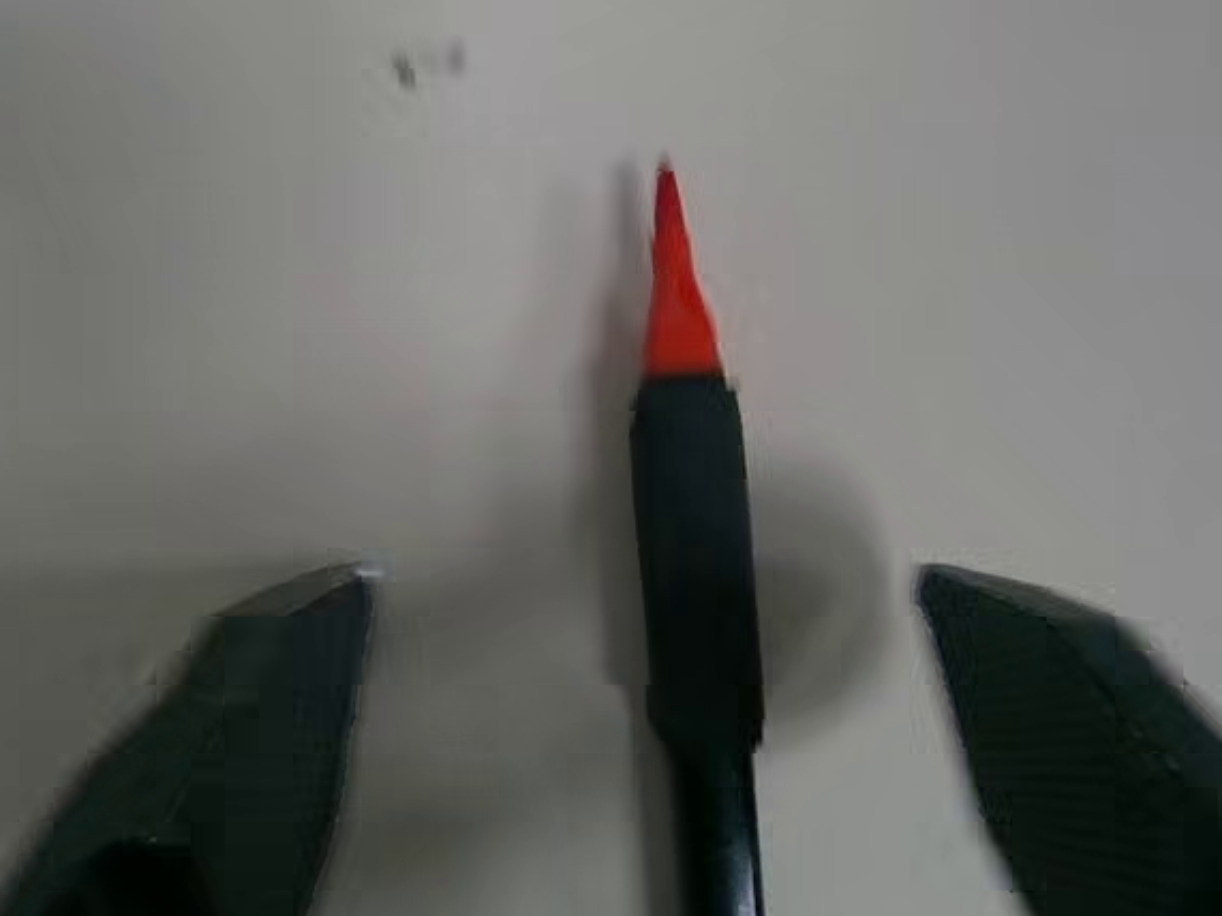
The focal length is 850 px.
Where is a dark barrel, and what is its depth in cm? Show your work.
Pixel: (696, 581)
Endpoints: (647, 706), (760, 698)
Span in the image = sqrt((760 - 647)**2 + (706 - 698)**2) = 113 px
True span ~ 1.4 cm
Distance from the camera = focal length * true span / span in the image = 850 * 1.4 / 113 = 10.5 cm
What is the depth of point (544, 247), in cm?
12.1
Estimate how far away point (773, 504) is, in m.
0.117
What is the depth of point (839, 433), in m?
0.120
